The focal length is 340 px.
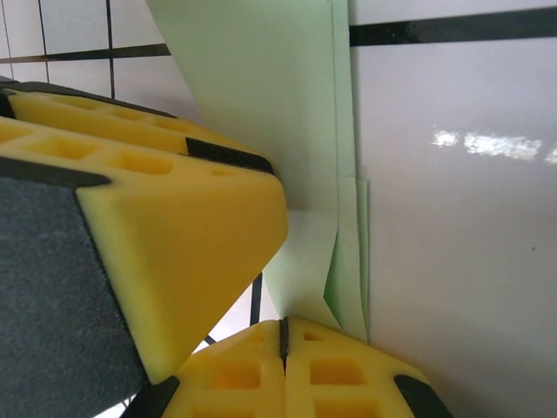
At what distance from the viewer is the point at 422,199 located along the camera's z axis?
65mm

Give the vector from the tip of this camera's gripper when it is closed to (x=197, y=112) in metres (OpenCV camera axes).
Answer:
(-0.028, -0.066, 0.017)

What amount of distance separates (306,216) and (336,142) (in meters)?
0.020

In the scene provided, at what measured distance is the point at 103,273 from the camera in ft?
0.155

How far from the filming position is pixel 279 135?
87 millimetres

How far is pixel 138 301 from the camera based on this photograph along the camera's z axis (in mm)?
50

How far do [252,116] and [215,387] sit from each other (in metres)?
0.065

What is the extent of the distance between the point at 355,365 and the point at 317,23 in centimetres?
7.2

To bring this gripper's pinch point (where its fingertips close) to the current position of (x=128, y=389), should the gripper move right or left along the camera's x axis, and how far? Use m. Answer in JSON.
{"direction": "left", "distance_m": 0.027}

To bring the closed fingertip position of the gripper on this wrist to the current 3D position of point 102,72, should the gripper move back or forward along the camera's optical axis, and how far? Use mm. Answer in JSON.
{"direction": "forward", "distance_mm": 63}

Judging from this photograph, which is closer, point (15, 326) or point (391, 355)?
point (15, 326)

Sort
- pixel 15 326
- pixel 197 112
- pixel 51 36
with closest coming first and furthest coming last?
pixel 15 326
pixel 197 112
pixel 51 36

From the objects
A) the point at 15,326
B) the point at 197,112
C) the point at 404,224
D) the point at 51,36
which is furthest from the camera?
the point at 51,36

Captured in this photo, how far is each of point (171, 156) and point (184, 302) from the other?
0.090ft

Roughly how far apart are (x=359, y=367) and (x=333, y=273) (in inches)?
0.84

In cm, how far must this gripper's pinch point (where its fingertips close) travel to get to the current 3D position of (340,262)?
2.9

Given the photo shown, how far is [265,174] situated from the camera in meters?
0.071

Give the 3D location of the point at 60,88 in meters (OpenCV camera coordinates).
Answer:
(-0.062, -0.035, 0.096)

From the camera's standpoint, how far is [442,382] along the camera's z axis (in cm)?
6.8

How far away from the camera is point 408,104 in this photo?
6.4 cm

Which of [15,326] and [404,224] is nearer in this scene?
[15,326]

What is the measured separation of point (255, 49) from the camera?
0.086m

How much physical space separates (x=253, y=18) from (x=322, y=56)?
23 millimetres

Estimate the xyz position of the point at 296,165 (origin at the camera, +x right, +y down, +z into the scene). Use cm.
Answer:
(0.4, -1.1, 8.5)

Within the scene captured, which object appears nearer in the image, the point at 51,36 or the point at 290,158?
the point at 290,158

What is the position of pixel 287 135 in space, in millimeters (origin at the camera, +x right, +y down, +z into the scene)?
(2, -19, 85)

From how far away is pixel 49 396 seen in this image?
0.052 m
